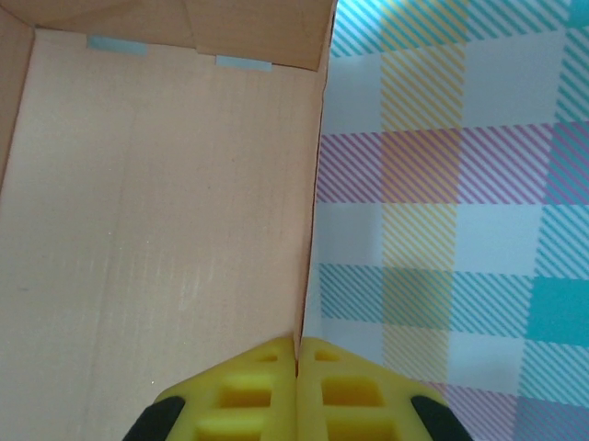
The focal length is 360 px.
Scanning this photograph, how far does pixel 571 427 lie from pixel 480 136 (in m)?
0.40

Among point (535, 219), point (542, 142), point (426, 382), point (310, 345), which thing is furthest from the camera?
point (426, 382)

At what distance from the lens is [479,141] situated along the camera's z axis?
398mm

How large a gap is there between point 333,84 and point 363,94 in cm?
3.7

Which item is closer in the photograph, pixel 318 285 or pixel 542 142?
pixel 542 142

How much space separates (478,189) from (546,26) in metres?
0.17

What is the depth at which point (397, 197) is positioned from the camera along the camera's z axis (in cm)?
44.5

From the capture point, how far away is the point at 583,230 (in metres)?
0.39

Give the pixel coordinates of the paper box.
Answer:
[166, 229]

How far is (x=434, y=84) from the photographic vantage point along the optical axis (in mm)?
395

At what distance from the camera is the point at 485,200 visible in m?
0.41

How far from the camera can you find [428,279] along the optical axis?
0.47 metres

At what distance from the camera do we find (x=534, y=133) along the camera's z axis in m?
0.38

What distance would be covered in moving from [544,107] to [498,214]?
4.77 inches

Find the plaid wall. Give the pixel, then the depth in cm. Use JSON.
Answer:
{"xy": [442, 229], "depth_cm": 44.0}

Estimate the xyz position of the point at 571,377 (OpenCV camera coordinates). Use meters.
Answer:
(0.347, 0.192, 0.443)

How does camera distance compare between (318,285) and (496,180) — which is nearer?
(496,180)

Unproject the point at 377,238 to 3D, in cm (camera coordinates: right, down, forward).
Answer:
(11.4, 2.2, 47.0)

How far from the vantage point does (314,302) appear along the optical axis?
0.49m
